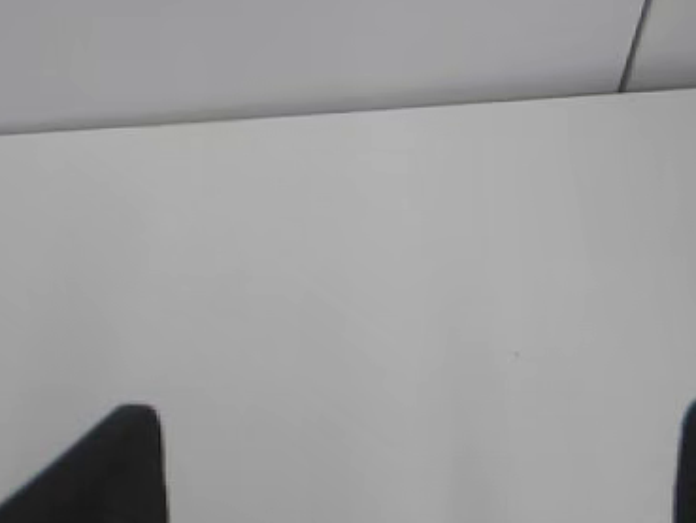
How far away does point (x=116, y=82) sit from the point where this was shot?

approx. 380 mm

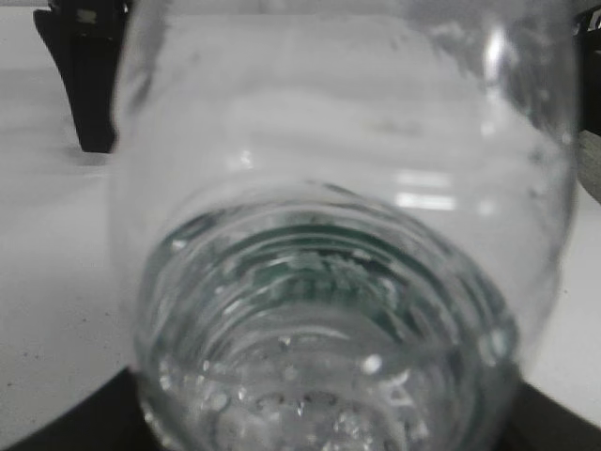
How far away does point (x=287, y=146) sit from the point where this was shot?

approx. 324 mm

